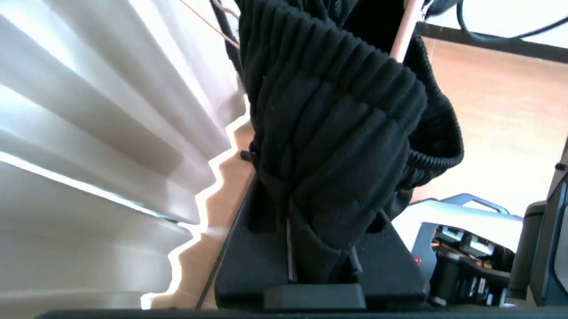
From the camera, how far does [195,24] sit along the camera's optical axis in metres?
0.919

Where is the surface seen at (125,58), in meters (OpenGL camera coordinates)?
(-0.394, 0.261, -0.730)

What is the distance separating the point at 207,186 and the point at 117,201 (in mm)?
538

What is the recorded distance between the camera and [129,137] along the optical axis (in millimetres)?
817

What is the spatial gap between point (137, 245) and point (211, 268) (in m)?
0.354

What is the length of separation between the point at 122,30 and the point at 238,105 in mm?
756

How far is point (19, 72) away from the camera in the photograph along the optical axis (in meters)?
0.512

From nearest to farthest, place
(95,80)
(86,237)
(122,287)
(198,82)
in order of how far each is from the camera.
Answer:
(95,80)
(86,237)
(122,287)
(198,82)

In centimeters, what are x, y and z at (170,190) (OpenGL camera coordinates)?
(-42.1, -11.9, -110.6)

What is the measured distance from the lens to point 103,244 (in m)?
0.874

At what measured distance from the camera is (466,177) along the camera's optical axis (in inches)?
50.40

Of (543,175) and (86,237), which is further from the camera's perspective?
(543,175)

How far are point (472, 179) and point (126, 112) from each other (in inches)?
54.32

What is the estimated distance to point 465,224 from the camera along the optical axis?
3.167ft

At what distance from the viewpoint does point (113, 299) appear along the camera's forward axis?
932 mm

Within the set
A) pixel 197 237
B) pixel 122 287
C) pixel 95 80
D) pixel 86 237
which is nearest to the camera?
pixel 95 80

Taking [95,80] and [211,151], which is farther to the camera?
[211,151]

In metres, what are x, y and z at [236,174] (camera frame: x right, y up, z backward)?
(-0.215, -0.069, -1.415)

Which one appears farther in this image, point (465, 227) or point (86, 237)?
point (465, 227)

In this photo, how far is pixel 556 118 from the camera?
1.320 metres

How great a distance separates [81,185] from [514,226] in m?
1.292

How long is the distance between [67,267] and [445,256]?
45.30 inches

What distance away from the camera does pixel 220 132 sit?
1.268m
